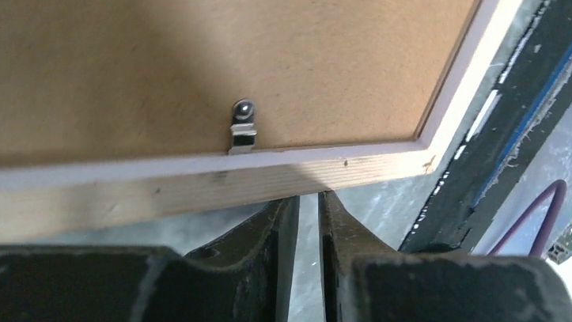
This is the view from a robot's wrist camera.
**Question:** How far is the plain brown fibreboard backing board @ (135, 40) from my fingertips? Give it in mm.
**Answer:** 88 millimeters

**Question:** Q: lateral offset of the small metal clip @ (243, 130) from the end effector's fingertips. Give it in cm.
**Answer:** 1.9 centimeters to the left

